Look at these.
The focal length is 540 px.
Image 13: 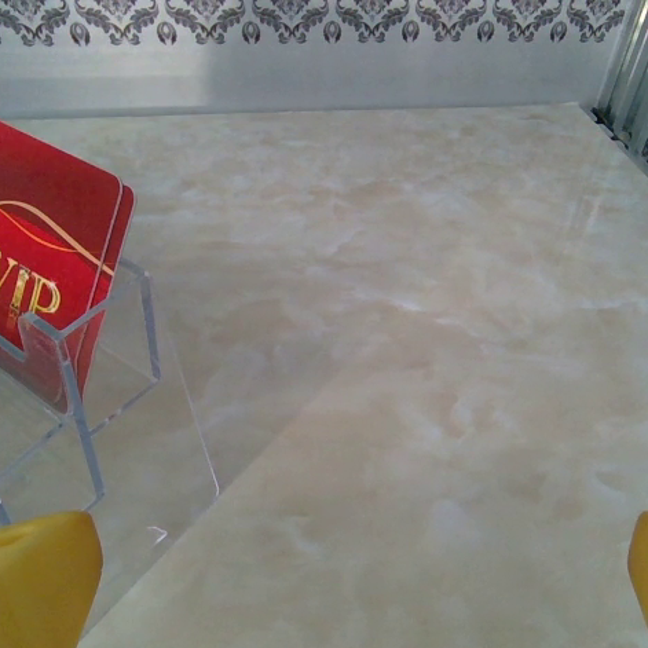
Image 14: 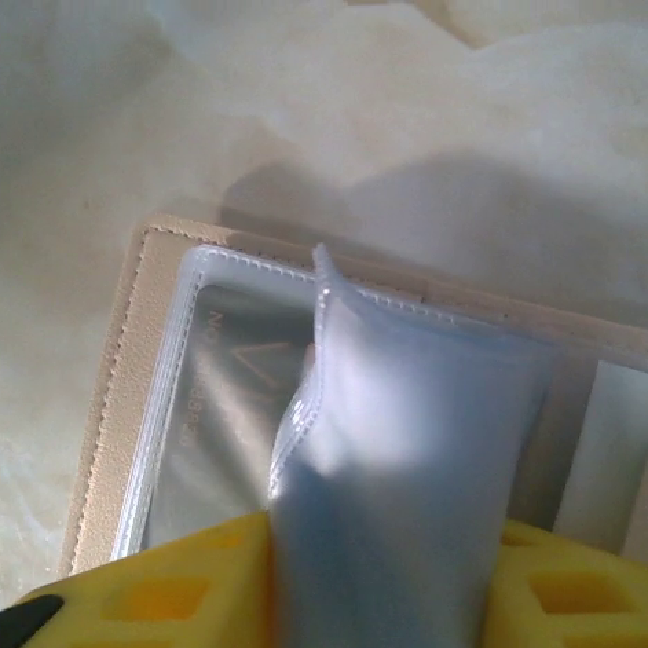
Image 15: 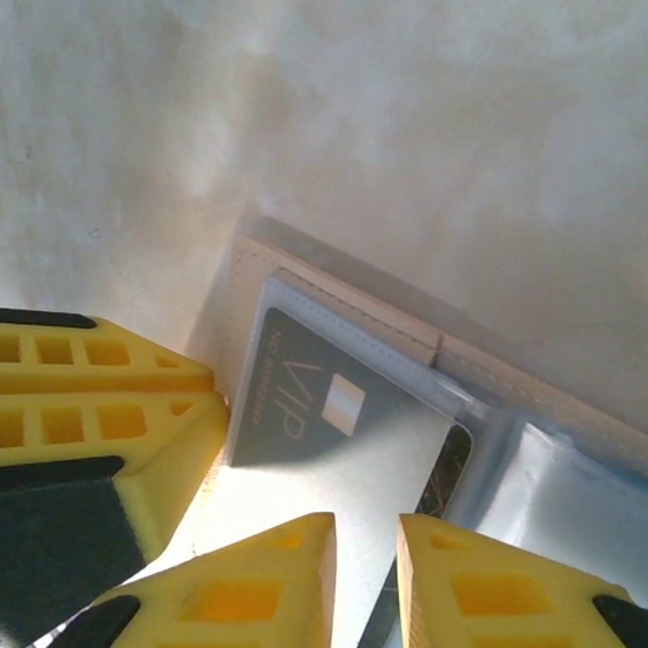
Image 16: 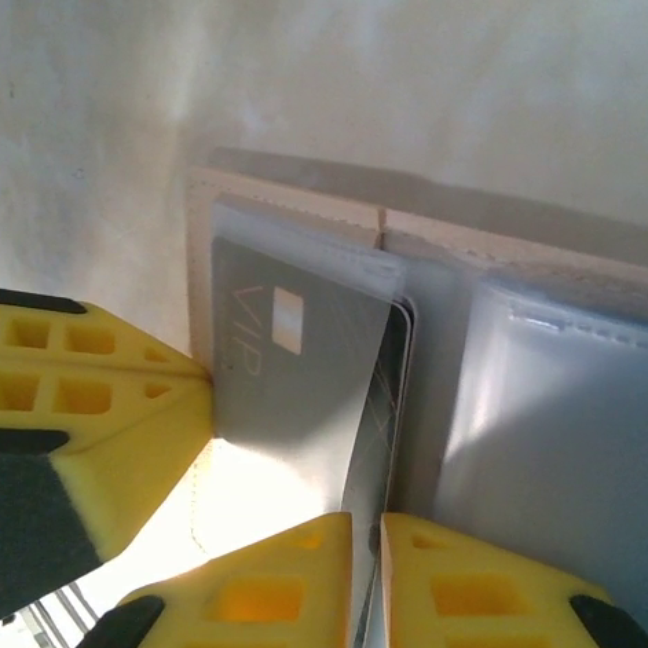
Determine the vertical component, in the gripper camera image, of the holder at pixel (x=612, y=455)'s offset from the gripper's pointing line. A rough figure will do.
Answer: up: 3cm
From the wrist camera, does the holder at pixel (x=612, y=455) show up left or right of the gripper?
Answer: right
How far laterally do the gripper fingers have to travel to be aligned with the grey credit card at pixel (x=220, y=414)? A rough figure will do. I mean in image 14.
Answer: left: 3cm
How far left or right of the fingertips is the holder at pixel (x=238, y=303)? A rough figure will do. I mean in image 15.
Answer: left: 3cm
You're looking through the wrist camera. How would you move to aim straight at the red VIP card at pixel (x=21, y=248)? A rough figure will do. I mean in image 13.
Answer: left: 8cm, up: 4cm
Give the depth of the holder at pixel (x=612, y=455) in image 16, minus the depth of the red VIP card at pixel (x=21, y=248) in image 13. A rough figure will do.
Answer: -6cm
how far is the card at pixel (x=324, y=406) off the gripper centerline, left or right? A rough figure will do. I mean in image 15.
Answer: left: 1cm
